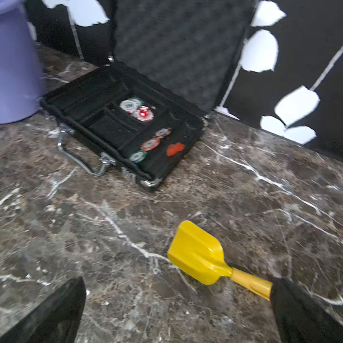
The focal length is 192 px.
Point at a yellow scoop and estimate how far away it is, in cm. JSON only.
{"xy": [196, 252], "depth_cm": 29.3}
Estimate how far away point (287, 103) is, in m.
0.472
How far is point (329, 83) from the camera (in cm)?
41.5
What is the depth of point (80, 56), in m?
0.576
